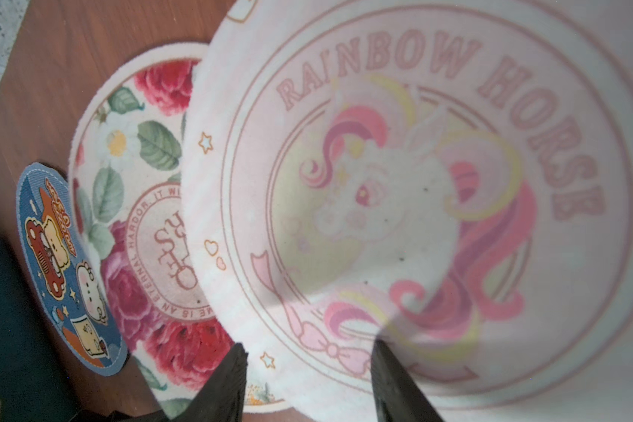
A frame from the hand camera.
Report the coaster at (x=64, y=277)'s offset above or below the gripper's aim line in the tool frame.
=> down by 2.2 inches
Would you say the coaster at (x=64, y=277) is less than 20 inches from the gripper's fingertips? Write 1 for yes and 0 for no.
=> 1
